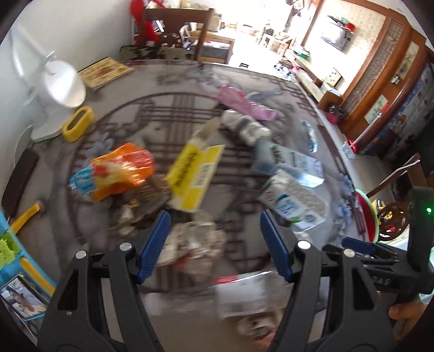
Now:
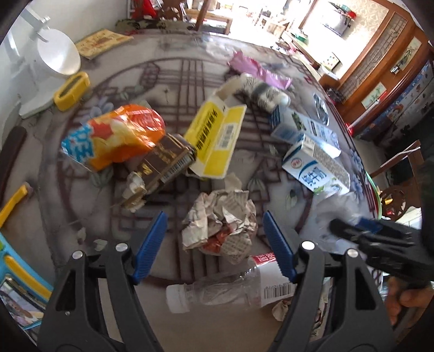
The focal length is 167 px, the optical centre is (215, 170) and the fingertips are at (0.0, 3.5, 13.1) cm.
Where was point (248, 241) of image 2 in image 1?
[208, 264]
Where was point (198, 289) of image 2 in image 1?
[171, 298]
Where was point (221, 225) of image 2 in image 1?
[188, 250]
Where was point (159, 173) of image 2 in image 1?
[144, 206]
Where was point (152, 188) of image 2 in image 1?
[139, 217]
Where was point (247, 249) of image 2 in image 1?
[208, 271]
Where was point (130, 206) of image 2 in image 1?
[123, 230]
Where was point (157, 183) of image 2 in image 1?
[143, 214]
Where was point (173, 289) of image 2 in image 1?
[151, 296]
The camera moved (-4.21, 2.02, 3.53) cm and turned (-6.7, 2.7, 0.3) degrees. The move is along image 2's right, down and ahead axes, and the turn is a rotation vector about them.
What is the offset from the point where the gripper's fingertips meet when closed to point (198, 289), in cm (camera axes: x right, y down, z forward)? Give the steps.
Same point in image 1: (171, 298)
Lens distortion: too large to triangulate
Depth by eye ≈ 12.4 cm
Right of the camera ≈ -1.6 cm
Down from the camera ≈ 11.0 cm
Offset = (right, down, depth) − fingertips = (-1.6, 11.0, 12.4) − (0.0, 3.5, 13.1) = (-1.6, 7.5, -0.7) cm
Between the fingers? no
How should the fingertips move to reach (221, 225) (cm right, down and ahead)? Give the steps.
Same point in image 1: (188, 250)
Lens distortion: too large to triangulate
Depth by eye ≈ 13.2 cm
Right of the camera ≈ 0.5 cm
Down from the camera ≈ 4.6 cm
Offset = (right, down, depth) − fingertips = (0.5, 4.6, 13.2) − (0.0, 3.5, 13.1) = (0.5, 1.1, 0.1) cm
Between the fingers? maybe
